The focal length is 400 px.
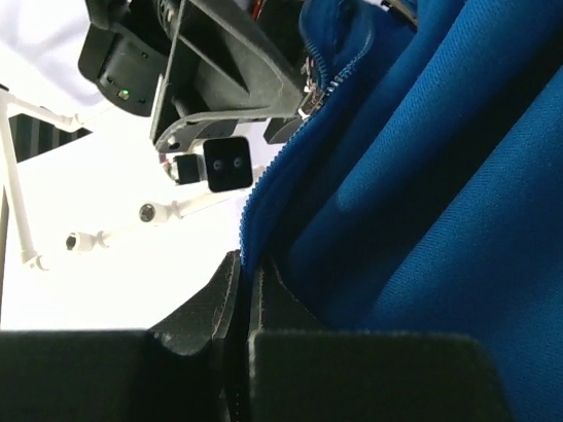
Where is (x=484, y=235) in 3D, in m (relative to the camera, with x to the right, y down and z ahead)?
(0.059, 0.007, 0.119)

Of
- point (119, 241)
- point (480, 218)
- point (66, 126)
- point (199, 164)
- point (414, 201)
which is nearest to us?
point (480, 218)

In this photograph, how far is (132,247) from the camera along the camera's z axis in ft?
2.735

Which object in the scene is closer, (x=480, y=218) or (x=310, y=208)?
(x=480, y=218)

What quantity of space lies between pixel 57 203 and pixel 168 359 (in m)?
1.102

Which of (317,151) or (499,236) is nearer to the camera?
(499,236)

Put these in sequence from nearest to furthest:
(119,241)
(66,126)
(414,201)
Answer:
(414,201) → (119,241) → (66,126)

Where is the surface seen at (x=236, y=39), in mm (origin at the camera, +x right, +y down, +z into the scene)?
(-21, -79, 184)

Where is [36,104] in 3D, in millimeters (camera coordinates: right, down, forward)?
(-560, -244, 899)

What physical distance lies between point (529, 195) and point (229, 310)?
89mm

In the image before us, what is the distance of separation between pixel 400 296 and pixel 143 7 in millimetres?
275

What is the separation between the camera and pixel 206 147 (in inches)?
11.54

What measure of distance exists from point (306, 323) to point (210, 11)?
15.0cm

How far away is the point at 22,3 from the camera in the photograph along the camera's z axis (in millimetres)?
689

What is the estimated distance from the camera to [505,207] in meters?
0.116

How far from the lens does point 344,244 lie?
144 millimetres

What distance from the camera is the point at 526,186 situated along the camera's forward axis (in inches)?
4.48

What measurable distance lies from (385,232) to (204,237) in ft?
2.175

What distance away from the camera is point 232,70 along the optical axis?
0.625 ft

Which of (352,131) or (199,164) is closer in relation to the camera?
(352,131)

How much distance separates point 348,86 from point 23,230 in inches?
28.20

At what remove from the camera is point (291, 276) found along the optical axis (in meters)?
0.143

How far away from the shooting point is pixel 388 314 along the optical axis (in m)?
0.134
